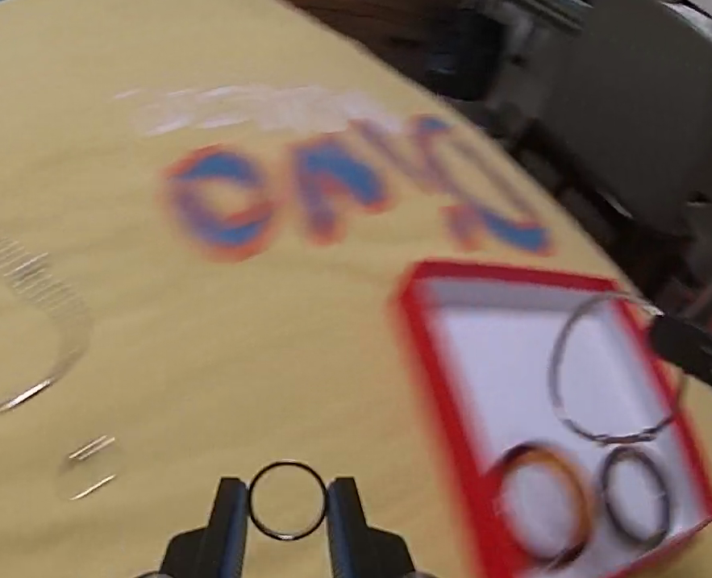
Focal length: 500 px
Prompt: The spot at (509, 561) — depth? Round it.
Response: Approx. 19 centimeters

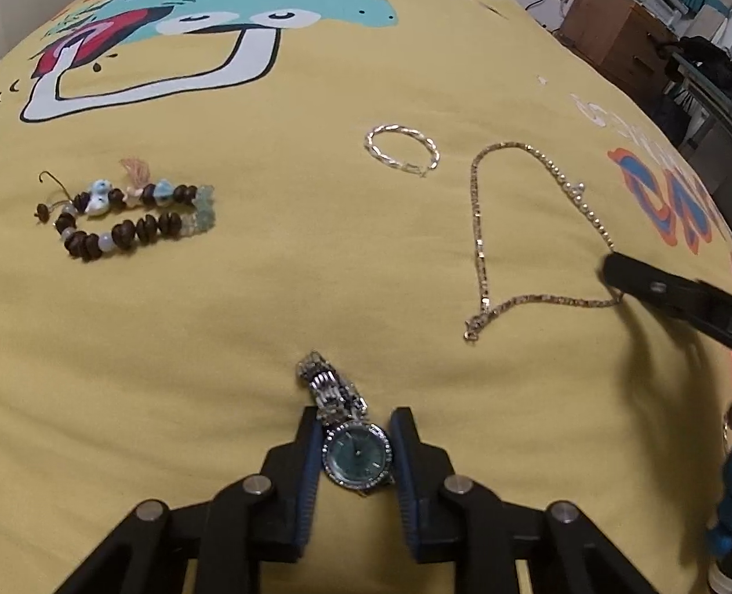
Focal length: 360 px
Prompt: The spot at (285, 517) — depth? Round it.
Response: Approx. 7 centimeters

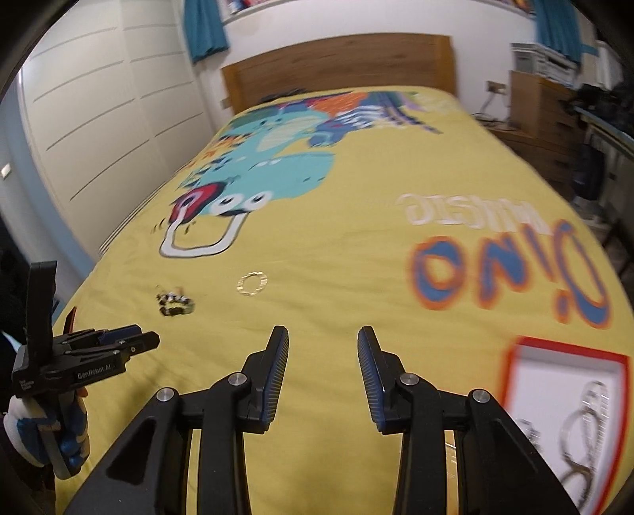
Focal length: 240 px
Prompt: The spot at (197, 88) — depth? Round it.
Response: Approx. 131 centimeters

